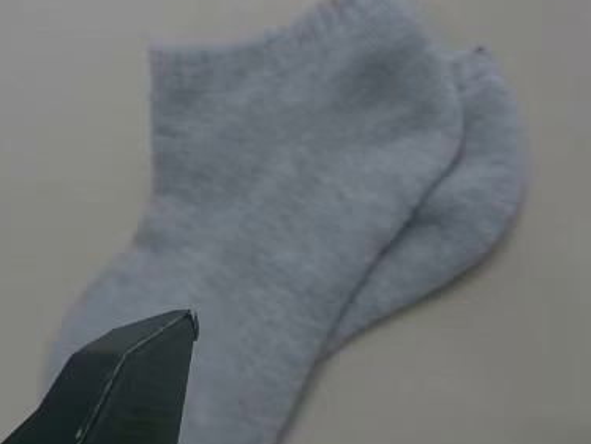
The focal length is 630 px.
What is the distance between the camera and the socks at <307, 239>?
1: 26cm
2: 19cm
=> 2
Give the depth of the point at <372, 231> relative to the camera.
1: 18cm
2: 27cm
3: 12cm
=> 1
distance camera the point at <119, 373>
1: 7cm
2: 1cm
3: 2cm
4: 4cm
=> 1
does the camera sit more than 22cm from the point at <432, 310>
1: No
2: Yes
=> 1
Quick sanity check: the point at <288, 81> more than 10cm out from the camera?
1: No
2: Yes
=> 2
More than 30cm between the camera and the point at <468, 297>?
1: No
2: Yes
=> 1
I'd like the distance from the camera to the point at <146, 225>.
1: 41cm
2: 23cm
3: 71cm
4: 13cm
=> 2
